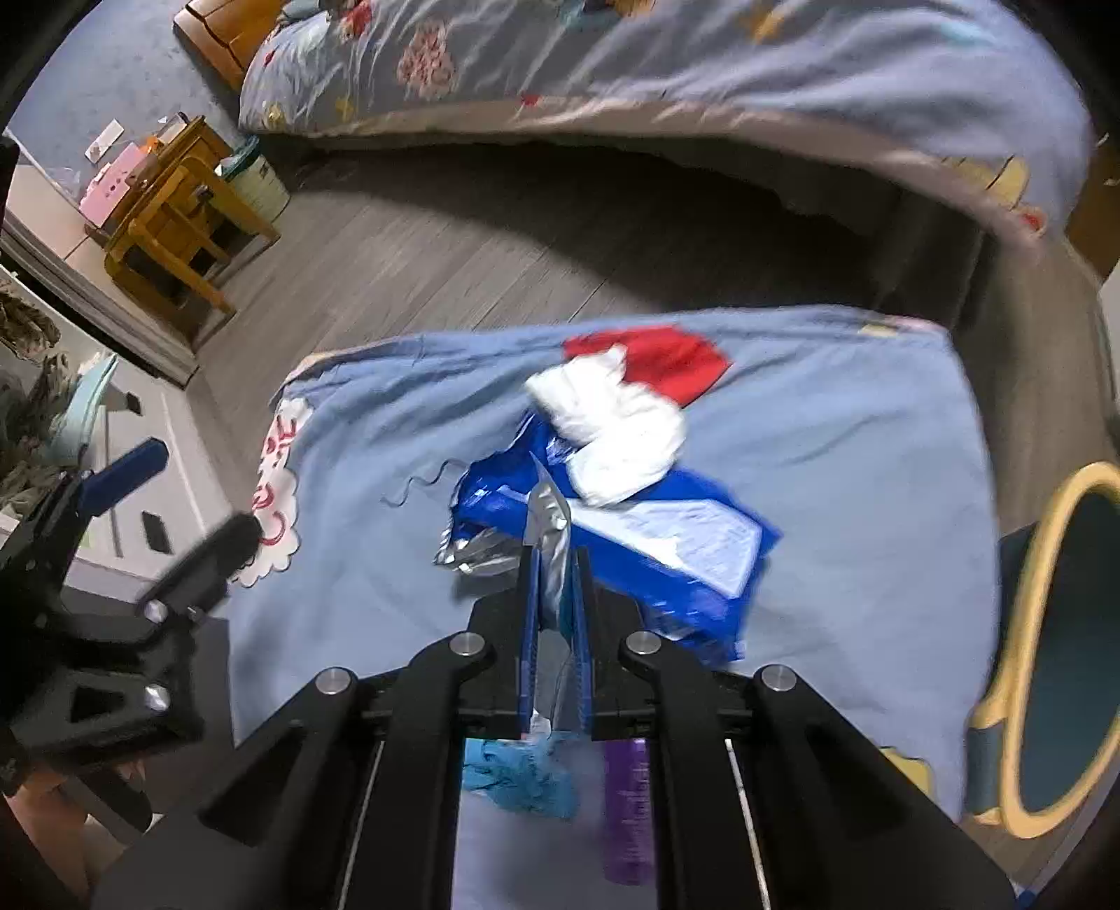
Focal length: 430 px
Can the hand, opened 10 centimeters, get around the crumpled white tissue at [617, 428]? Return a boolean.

true

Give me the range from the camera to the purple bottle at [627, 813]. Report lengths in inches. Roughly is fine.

5 inches or so.

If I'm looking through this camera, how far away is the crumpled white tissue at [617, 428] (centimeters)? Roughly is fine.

It's roughly 20 centimeters from the lens.

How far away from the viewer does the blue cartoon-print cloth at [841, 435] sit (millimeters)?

About 194 millimeters from the camera.

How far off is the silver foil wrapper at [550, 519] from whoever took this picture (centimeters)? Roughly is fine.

Maybe 12 centimeters.

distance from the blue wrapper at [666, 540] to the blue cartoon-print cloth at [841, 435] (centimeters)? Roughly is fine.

Approximately 12 centimeters.

